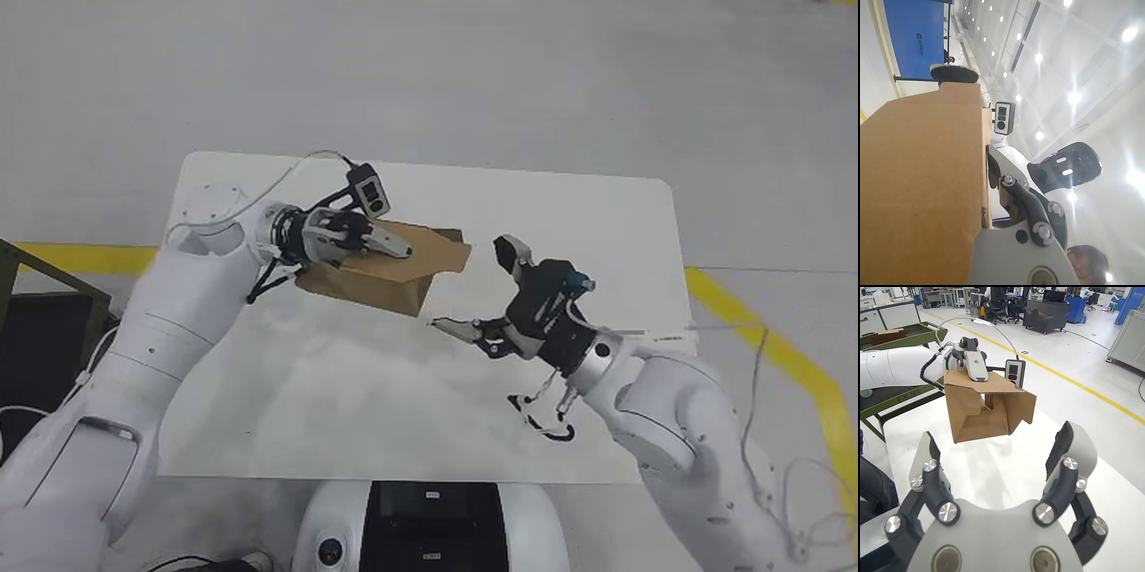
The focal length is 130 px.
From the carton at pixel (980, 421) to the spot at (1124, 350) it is 3.02 metres.
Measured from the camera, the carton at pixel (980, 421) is 0.18 metres away.
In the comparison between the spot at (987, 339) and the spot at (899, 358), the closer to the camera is the spot at (899, 358).
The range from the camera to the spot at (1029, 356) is 2.30 metres.
